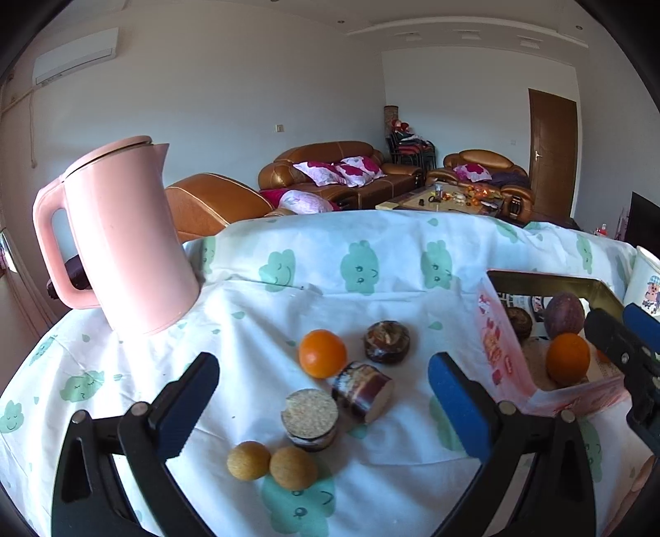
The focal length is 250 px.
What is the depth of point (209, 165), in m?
2.003
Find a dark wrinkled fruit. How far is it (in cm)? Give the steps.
Pixel: (387, 342)
Edge pixels: (363, 341), (410, 343)
Apparent span = sqrt((410 - 363)**2 + (343 - 341)**2) = 47 px
Physical span ~ 3.7 cm
Depth = focal length * physical span / apparent span = 250 * 3.7 / 47 = 19.7 cm
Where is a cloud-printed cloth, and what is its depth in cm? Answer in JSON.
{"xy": [371, 264], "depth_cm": 28.6}
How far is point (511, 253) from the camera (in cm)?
25.3
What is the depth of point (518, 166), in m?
2.629
